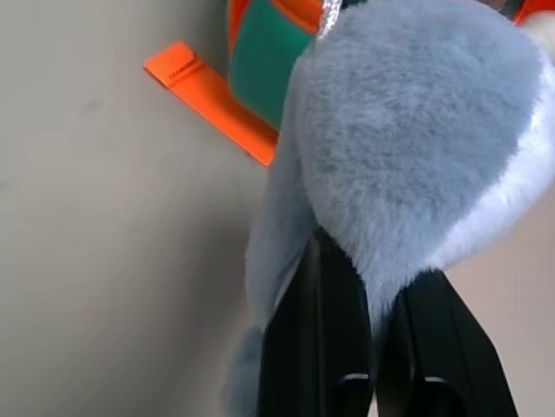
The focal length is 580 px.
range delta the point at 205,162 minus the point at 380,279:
8.0 inches.
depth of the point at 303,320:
3.7 inches.
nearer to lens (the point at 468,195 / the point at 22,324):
The point at 468,195.
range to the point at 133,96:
12.5 inches.
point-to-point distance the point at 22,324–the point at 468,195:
8.7 inches.
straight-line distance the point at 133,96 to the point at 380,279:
9.7 inches.
